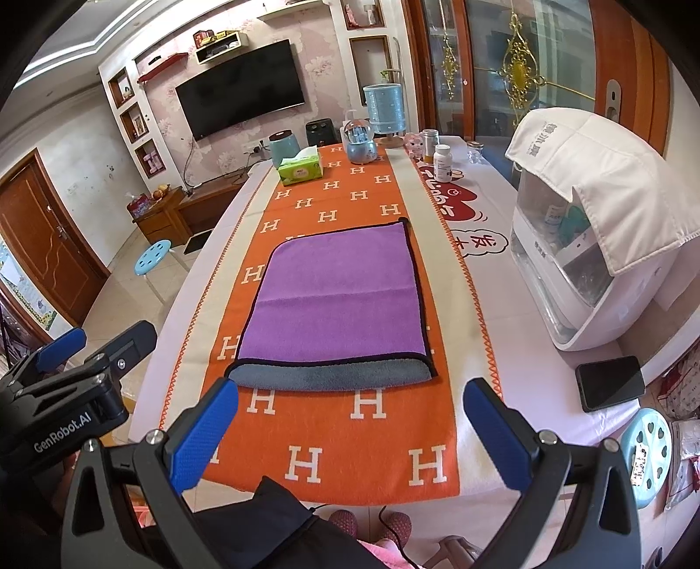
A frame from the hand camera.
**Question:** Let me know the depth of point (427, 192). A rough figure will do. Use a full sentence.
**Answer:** The estimated depth of point (427, 192) from the camera is 63 centimeters.

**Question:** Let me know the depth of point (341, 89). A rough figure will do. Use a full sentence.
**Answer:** The estimated depth of point (341, 89) from the camera is 170 centimeters.

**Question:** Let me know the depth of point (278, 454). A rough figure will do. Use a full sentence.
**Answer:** The estimated depth of point (278, 454) from the camera is 29 centimeters.

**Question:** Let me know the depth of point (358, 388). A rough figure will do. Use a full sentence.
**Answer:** The estimated depth of point (358, 388) from the camera is 33 centimeters.

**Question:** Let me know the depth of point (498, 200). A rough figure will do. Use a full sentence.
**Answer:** The estimated depth of point (498, 200) from the camera is 57 centimeters.

